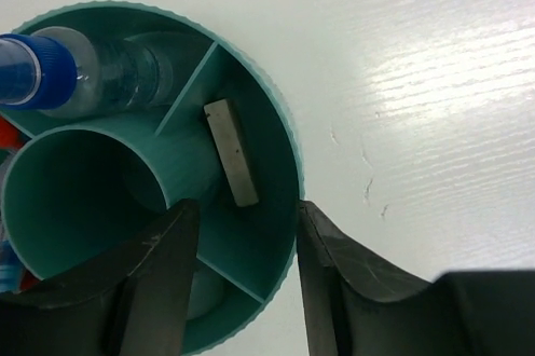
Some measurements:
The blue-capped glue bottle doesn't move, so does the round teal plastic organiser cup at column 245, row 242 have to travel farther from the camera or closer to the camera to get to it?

closer

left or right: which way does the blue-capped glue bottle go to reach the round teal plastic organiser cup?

right

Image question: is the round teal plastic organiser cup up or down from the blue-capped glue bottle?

down

